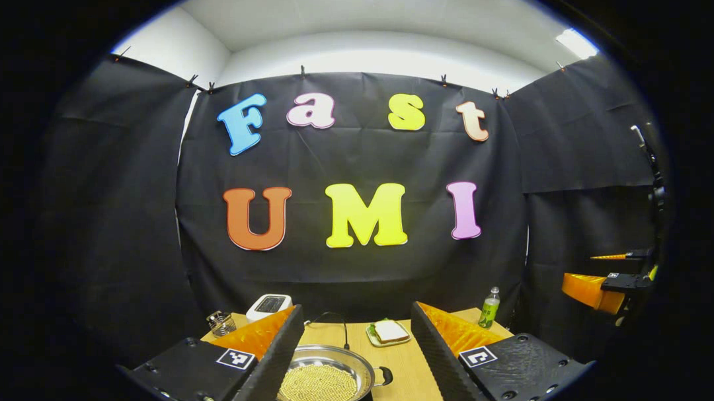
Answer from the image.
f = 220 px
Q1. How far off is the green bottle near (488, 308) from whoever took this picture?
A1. about 51.9 cm

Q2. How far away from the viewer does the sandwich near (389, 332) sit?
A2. about 58.0 cm

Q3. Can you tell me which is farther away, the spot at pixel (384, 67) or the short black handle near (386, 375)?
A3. the spot at pixel (384, 67)

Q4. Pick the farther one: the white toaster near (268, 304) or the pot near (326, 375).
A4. the white toaster

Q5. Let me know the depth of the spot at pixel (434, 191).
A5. about 89.6 cm

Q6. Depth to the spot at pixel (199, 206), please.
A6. about 75.6 cm

